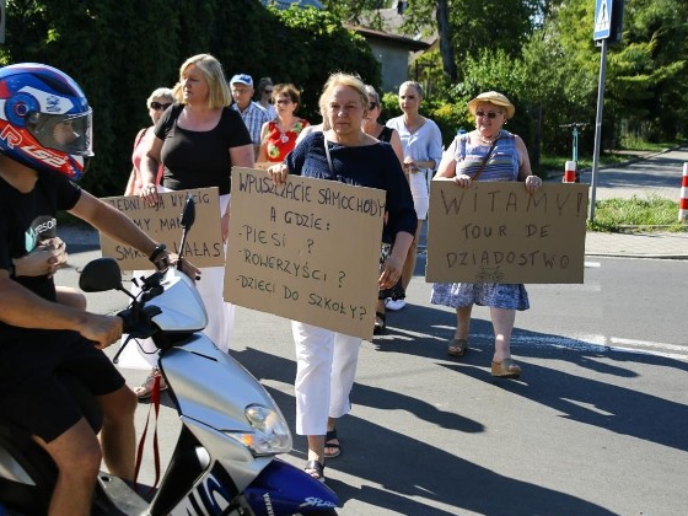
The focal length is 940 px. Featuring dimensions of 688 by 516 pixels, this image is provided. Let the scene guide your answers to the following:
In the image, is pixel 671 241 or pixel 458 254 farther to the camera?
pixel 671 241

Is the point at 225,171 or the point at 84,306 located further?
the point at 225,171

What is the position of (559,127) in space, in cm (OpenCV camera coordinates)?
(740, -451, 3298)

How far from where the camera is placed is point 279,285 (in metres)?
4.65

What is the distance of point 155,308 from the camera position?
300 centimetres

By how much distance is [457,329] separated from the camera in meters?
7.02

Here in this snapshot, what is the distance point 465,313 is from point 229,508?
4.07 m

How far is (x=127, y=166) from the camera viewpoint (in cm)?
1456

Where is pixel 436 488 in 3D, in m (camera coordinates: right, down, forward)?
(0.45, 1.12, 4.60)

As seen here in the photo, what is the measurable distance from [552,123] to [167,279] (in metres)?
31.4

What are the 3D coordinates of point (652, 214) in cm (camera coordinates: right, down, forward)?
(490, -70, 1537)

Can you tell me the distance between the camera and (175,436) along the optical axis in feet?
16.5

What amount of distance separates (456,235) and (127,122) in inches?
365

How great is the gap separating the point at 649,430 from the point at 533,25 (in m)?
41.9

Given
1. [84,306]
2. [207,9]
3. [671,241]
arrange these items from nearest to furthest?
1. [84,306]
2. [671,241]
3. [207,9]

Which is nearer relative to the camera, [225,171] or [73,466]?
[73,466]

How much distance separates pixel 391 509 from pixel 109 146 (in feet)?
34.7

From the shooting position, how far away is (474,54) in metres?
42.9

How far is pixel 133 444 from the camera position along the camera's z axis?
3.43m

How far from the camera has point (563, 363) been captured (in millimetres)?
7025

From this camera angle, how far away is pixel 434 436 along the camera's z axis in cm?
533

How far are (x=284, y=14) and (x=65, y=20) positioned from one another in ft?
23.0

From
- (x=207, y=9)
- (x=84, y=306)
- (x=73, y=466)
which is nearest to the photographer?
(x=73, y=466)
